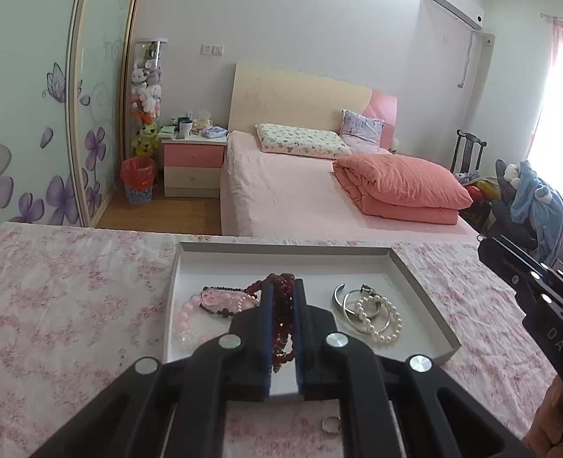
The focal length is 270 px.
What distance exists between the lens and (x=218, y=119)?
2.016 metres

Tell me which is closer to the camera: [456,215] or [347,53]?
[456,215]

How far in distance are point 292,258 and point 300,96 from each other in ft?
6.387

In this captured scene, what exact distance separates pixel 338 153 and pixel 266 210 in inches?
37.16

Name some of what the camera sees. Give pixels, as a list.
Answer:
- dark red bead strand (281, 310)

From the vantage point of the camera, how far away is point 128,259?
0.334 meters

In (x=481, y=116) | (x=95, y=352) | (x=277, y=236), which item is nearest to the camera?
(x=95, y=352)

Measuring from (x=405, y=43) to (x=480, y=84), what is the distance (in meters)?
1.150

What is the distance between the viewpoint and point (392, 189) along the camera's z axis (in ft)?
3.860

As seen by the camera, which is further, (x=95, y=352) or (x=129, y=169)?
(x=129, y=169)

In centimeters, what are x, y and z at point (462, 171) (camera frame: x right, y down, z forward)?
(181.6, -56.8, 224.6)

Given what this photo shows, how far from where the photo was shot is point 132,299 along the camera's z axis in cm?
28.1

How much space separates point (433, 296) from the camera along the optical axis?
381 millimetres

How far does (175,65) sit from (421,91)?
2.281m

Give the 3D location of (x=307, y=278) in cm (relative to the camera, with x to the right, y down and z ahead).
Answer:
(3.5, 6.9, 37.2)

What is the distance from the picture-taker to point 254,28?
166.5cm

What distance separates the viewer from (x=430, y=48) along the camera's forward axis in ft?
6.418

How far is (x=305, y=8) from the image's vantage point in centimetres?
162.9
